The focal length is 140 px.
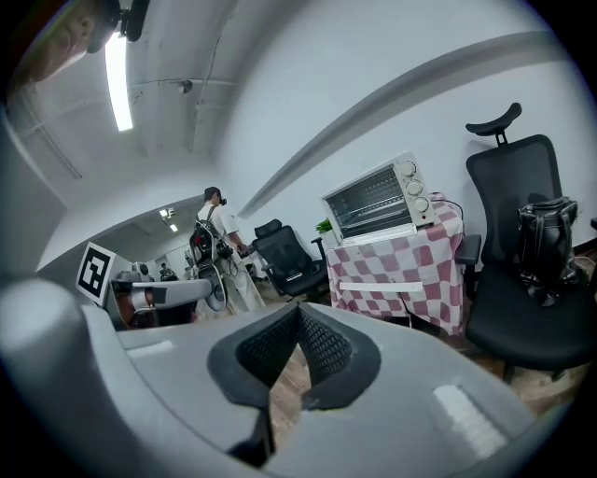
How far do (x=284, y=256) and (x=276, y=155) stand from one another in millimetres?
1075

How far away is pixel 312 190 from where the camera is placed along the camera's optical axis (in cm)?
136.8

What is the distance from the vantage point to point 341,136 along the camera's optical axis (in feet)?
3.152

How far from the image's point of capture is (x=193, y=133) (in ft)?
6.077

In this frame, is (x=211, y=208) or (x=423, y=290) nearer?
(x=423, y=290)

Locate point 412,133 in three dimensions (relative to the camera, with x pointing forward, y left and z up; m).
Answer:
(0.632, -0.725, 0.650)

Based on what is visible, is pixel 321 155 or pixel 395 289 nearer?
pixel 395 289

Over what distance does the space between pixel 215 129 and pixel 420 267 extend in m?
3.351

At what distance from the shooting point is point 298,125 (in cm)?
101.1

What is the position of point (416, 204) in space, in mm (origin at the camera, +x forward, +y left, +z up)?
(375, -382, 101)

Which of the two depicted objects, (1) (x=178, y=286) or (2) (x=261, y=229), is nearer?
(1) (x=178, y=286)

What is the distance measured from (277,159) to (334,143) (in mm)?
598

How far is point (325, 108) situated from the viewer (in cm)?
81.0

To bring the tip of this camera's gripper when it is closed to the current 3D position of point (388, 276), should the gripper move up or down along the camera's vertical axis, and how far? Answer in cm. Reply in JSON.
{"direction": "down", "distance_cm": 12.4}

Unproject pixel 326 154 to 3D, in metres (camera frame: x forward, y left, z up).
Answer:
(1.119, -0.236, 0.710)

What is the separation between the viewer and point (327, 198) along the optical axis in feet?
2.062

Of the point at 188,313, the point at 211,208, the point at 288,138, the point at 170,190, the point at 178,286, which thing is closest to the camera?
the point at 178,286

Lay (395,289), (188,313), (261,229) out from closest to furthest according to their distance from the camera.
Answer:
(188,313), (395,289), (261,229)

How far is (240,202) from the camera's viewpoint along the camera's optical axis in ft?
7.536

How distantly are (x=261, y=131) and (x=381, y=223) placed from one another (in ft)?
5.135

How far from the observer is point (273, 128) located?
3.955 feet

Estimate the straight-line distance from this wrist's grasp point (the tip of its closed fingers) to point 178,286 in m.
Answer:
0.134

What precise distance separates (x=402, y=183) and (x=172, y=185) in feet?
10.625

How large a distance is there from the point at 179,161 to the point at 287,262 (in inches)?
115.19

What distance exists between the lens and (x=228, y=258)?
129.3cm

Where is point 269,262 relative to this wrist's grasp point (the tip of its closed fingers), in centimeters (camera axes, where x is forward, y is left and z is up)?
(136.2, 31.0, -23.2)

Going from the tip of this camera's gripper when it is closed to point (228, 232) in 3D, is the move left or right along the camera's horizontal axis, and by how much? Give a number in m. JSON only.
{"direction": "left", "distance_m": 0.712}
